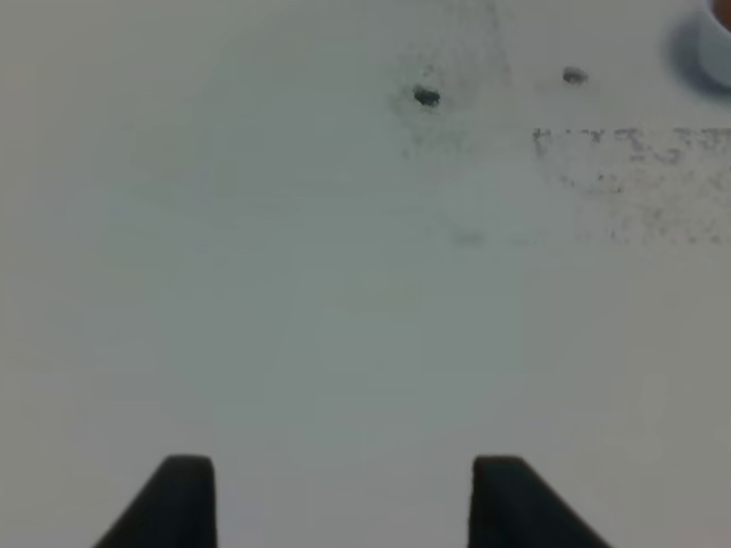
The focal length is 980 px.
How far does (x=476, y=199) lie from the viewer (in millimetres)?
365

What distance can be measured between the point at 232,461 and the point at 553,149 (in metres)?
0.171

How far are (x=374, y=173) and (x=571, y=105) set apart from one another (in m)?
0.086

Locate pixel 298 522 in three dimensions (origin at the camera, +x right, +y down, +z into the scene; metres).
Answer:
(-0.020, 0.076, 0.300)

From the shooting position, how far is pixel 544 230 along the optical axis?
36.0 cm

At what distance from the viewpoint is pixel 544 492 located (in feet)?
0.362

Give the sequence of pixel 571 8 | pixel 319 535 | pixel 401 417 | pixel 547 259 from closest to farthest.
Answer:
1. pixel 319 535
2. pixel 401 417
3. pixel 547 259
4. pixel 571 8

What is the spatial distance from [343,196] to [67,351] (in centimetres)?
11.3

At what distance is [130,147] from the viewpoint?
0.365 m

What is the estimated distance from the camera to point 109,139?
1.201ft

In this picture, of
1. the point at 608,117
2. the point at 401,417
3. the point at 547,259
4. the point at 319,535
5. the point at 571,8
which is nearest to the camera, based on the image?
the point at 319,535

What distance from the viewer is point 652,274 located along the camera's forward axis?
0.355 meters

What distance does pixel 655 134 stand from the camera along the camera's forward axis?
38.6 centimetres

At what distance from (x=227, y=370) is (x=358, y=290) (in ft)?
0.178

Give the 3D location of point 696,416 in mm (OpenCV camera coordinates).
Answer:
(108, 46, 329)

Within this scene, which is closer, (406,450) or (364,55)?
(406,450)

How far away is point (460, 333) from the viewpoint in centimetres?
33.7

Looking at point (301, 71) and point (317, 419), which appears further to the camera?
point (301, 71)

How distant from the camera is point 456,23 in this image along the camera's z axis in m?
0.408

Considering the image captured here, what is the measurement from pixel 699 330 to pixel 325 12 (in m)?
0.193

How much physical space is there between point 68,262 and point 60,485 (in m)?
0.079

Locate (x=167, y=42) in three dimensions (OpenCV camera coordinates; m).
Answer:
(-0.080, -0.093, 0.392)

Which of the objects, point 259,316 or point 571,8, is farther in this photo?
point 571,8
